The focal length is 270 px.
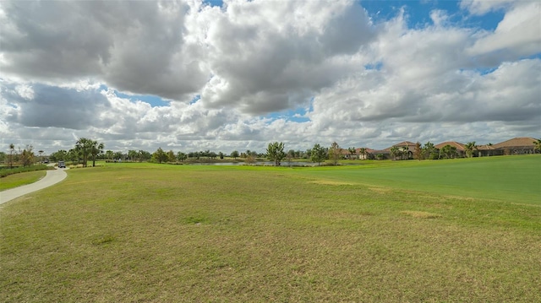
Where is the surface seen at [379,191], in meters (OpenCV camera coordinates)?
(6.94, 2.52, 16.86)

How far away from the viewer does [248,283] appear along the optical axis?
5.09m

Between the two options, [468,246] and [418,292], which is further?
[468,246]

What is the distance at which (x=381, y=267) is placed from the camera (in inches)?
225

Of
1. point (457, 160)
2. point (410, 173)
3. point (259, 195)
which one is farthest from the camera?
point (457, 160)

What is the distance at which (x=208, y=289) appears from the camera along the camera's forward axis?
16.0 ft

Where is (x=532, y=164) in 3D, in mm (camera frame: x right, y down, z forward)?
(41051, 1983, 41562)

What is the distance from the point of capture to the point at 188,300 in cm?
455

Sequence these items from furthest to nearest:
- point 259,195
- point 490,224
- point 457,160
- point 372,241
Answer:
1. point 457,160
2. point 259,195
3. point 490,224
4. point 372,241

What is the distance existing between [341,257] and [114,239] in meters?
6.43

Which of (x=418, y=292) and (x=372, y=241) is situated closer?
(x=418, y=292)

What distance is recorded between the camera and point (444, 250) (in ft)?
22.1

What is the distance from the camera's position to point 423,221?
952cm

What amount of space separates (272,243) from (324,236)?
163cm

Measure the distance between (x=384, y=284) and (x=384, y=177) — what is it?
2555 cm

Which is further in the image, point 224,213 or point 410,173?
point 410,173

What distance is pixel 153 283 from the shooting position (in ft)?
16.9

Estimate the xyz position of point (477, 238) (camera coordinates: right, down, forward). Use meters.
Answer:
(5.91, 2.49, 7.59)

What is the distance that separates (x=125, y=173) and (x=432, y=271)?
1636 inches

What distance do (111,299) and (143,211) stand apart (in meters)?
7.42

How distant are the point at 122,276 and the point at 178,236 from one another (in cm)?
253

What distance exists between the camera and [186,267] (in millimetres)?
5785

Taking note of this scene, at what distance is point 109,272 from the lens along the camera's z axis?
562cm
